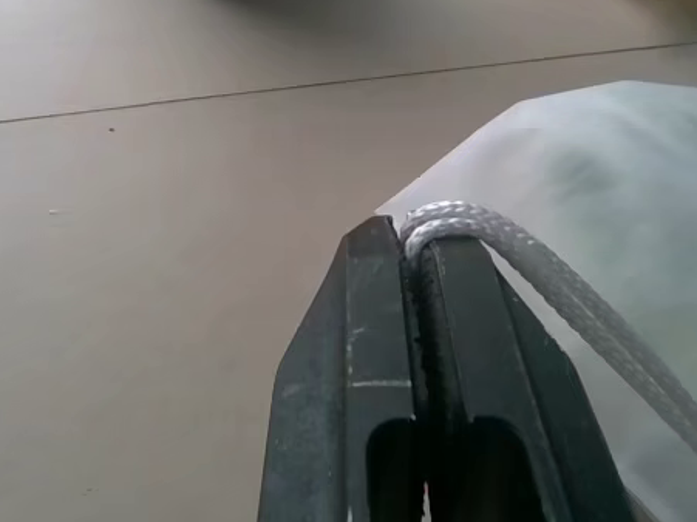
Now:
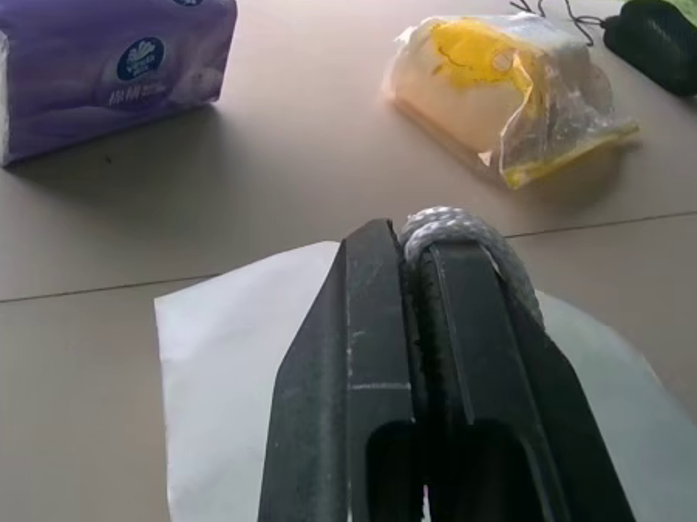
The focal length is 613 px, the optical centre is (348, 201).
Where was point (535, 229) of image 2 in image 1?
[675, 41]
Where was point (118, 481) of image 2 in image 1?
hidden
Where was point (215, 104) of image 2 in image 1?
out of view
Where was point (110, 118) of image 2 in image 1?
out of view
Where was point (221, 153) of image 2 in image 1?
out of view
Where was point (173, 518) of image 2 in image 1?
hidden
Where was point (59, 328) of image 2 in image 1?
[268, 122]
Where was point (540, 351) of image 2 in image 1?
on the gripper
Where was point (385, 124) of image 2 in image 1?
out of view
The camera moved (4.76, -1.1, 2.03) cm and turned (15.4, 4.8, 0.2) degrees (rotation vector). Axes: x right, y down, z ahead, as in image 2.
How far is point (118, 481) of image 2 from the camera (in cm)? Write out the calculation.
Same point in image 1: hidden, so can't triangulate
Depth by eye ≈ 16.7 cm
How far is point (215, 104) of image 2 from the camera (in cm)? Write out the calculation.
Same point in image 1: out of view, so can't triangulate
Depth by eye ≈ 33.2 cm
